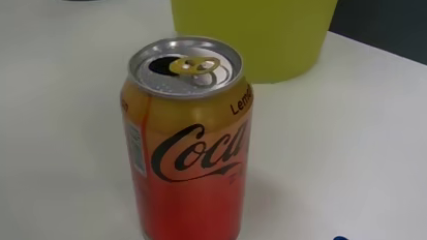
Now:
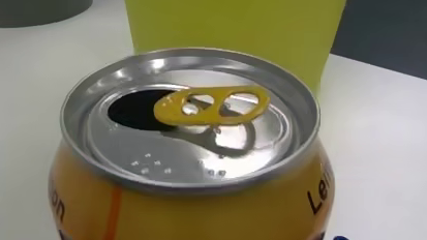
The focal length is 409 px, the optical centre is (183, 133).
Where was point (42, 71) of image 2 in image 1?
[103, 39]
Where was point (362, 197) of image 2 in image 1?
[329, 141]
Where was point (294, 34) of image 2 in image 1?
[291, 19]
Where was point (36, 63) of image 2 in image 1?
[99, 32]
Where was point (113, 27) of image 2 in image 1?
[160, 3]
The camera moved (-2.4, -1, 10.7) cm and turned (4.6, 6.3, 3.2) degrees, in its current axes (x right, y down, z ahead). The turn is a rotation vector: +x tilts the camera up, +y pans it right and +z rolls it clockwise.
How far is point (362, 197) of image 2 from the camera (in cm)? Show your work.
Match in image 1: (329, 141)
Lens distortion: small
Without the rotation = (329, 141) rotated by (-4.6, -6.3, -3.2) degrees = (282, 166)
Shift in x = 282 - 362 = -80 px
Pixels from centre = 282 - 183 = 99 px
Depth = (focal length · move right - pixels from centre · move ahead) / shift = (409 · (-2.4) - 99 · 10.7) / (-80) = (-981.6 - 1059.3) / (-80) = -2040.9 / (-80) = 25.5 cm
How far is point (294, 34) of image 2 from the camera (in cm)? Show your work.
Match in image 1: (291, 19)
Lens distortion: small
Without the rotation = (291, 19) rotated by (-4.6, -6.3, -3.2) degrees = (237, 51)
Shift in x = 237 - 294 = -57 px
Pixels from centre = 237 - 183 = 54 px
Depth = (focal length · move right - pixels from centre · move ahead) / shift = (409 · (-2.4) - 54 · 10.7) / (-57) = (-981.6 - 577.8) / (-57) = -1559.4 / (-57) = 27.4 cm
